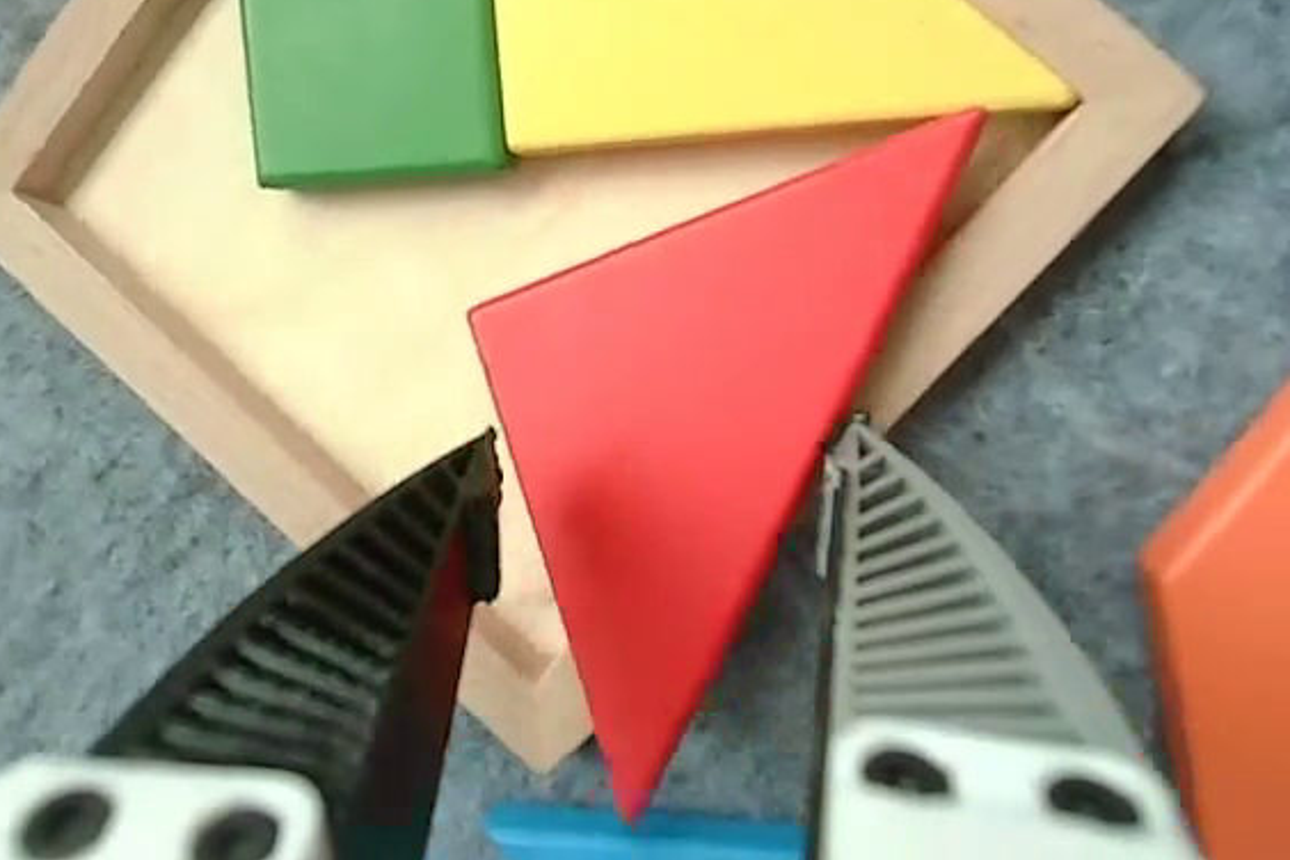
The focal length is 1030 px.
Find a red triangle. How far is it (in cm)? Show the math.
Position in the image: (673, 380)
Opposite edges: (486, 304), (813, 469)
Size in pixels = √((813 − 486)² + (469 − 304)²) = 366 px
Actual size ≈ 4.5 cm
Distance = focal length × actual size ÷ size in pixels = 1030 × 4.5 ÷ 366 = 12.7 cm
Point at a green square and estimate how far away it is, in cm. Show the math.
Position in the image: (367, 3)
Opposite edges: (248, 55), (492, 32)
Size in pixels = √((492 − 248)² + (55 − 32)²) = 245 px
Actual size ≈ 3.4 cm
Distance = focal length × actual size ÷ size in pixels = 1030 × 3.4 ÷ 245 = 14.3 cm
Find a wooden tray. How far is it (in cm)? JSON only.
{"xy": [287, 325], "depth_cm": 15.1}
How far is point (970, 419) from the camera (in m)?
0.134
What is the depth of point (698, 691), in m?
0.128
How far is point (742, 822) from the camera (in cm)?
14.2
